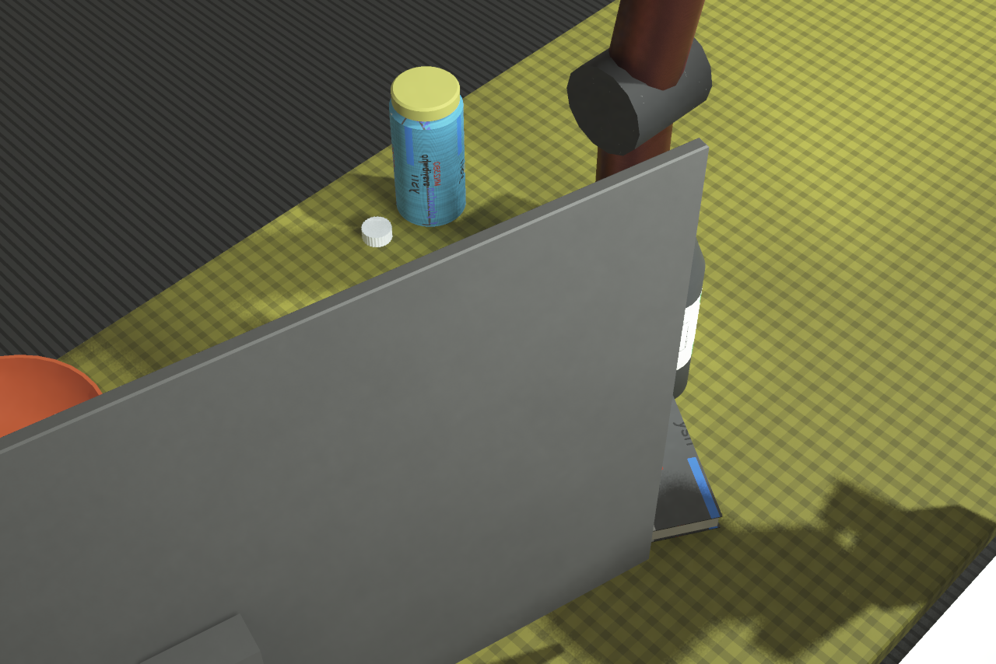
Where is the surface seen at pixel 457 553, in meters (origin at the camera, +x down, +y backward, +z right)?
(0.127, -0.821, -0.023)

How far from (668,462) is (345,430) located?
0.488 m

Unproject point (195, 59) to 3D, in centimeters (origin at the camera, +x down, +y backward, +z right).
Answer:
(-56.1, -293.7, -62.2)

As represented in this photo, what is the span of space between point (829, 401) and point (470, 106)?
0.478 m

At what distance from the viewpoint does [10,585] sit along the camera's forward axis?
0.627 metres

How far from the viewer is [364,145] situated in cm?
276.6

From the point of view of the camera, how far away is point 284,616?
2.516 ft

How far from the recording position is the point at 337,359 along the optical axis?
2.107ft

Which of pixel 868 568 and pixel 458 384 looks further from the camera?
pixel 868 568

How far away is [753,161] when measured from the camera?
1.369 metres

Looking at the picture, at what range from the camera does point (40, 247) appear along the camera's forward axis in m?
2.589

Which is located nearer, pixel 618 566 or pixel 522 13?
pixel 618 566

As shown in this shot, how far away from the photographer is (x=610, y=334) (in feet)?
2.463

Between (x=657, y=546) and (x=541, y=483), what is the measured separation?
298 millimetres

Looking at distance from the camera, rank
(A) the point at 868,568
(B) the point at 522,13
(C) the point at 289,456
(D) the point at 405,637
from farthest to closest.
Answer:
(B) the point at 522,13
(A) the point at 868,568
(D) the point at 405,637
(C) the point at 289,456

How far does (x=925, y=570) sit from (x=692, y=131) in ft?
1.682

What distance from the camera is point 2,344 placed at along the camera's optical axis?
96.04 inches

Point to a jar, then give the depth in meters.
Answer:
(428, 145), 1.230 meters
